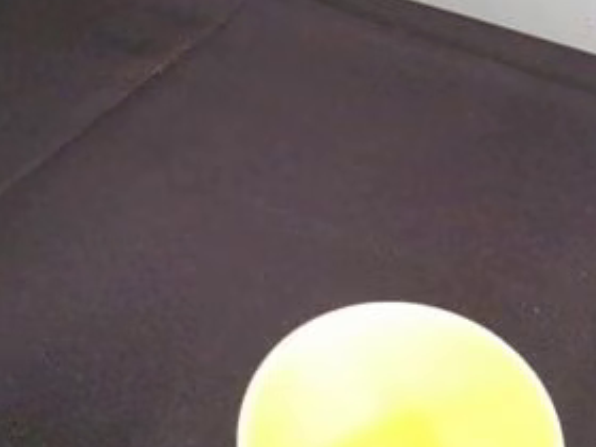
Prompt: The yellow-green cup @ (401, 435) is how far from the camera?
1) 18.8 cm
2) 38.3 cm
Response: 1)

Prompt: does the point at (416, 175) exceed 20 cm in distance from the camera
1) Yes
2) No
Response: 1)

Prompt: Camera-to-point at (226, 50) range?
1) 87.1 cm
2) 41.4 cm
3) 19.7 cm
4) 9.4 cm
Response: 2)

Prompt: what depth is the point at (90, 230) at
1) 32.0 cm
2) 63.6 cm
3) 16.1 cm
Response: 1)

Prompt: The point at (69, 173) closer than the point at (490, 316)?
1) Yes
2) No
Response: 2)

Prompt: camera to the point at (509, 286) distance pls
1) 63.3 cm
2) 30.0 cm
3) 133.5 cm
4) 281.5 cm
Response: 2)

